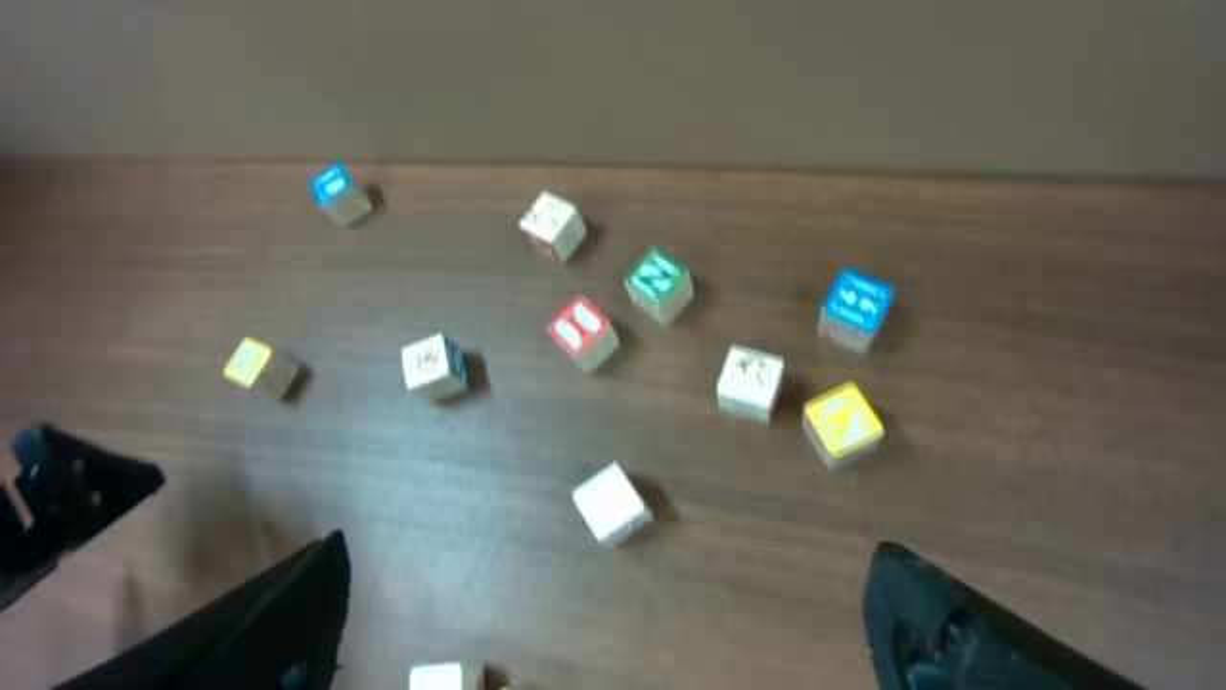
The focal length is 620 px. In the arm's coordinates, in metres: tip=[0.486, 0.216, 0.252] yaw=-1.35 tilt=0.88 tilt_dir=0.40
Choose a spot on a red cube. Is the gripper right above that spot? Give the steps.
Red cube: pixel (583, 330)
Spot straight below the gripper: (710, 612)
Gap right in the image: about -0.066 m
Gap up in the image: about 0.157 m
Image right, in the arm's axes = (cos(yaw), sin(yaw)) = (cos(-1.35), sin(-1.35)) = (0.219, -0.976)
Image up, in the arm's axes = (-sin(yaw), cos(yaw)) = (0.976, 0.219)
Move = gap right * image right + gap up * image up = -0.066 * (0.219, -0.976) + 0.157 * (0.976, 0.219) = (0.139, 0.099) m
New position = tip + move = (0.486, 0.216) + (0.139, 0.099) = (0.625, 0.315) m
Length of the move = sqrt(0.139^2 + 0.099^2) = 0.171 m
Lined up (within 0.02 m)? 0.171 >= 0.02, so no
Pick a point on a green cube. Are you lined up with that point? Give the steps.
Green cube: pixel (659, 284)
Spot straight below the gripper: (710, 612)
Gap right in the image: about -0.017 m
Gap up in the image: about 0.183 m
Image right, in the arm's axes = (cos(yaw), sin(yaw)) = (cos(-1.35), sin(-1.35)) = (0.219, -0.976)
Image up, in the arm's axes = (-sin(yaw), cos(yaw)) = (0.976, 0.219)
Move = gap right * image right + gap up * image up = -0.017 * (0.219, -0.976) + 0.183 * (0.976, 0.219) = (0.175, 0.057) m
New position = tip + move = (0.486, 0.216) + (0.175, 0.057) = (0.661, 0.273) m
Length of the move = sqrt(0.175^2 + 0.057^2) = 0.184 m
Lined up (within 0.02 m)? 0.184 >= 0.02, so no
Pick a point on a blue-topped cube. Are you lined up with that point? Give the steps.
Blue-topped cube: pixel (857, 305)
Spot straight below the gripper: (710, 612)
Gap right in the image: about 0.092 m
Gap up in the image: about 0.155 m
Image right, in the arm's axes = (cos(yaw), sin(yaw)) = (cos(-1.35), sin(-1.35)) = (0.219, -0.976)
Image up, in the arm's axes = (-sin(yaw), cos(yaw)) = (0.976, 0.219)
Move = gap right * image right + gap up * image up = 0.092 * (0.219, -0.976) + 0.155 * (0.976, 0.219) = (0.171, -0.056) m
New position = tip + move = (0.486, 0.216) + (0.171, -0.056) = (0.657, 0.160) m
Length of the move = sqrt(0.171^2 + (-0.056)^2) = 0.180 m
Lined up (within 0.02 m)? 0.180 >= 0.02, so no
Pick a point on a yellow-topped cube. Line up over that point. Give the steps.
Yellow-topped cube: pixel (841, 422)
Spot straight below the gripper: (710, 612)
Gap right in the image: about 0.075 m
Gap up in the image: about 0.091 m
Image right, in the arm's axes = (cos(yaw), sin(yaw)) = (cos(-1.35), sin(-1.35)) = (0.219, -0.976)
Image up, in the arm's axes = (-sin(yaw), cos(yaw)) = (0.976, 0.219)
Move = gap right * image right + gap up * image up = 0.075 * (0.219, -0.976) + 0.091 * (0.976, 0.219) = (0.105, -0.053) m
New position = tip + move = (0.486, 0.216) + (0.105, -0.053) = (0.591, 0.163) m
Length of the move = sqrt(0.105^2 + (-0.053)^2) = 0.118 m
Lined up before the move (within 0.02 m)? 0.118 >= 0.02, so no
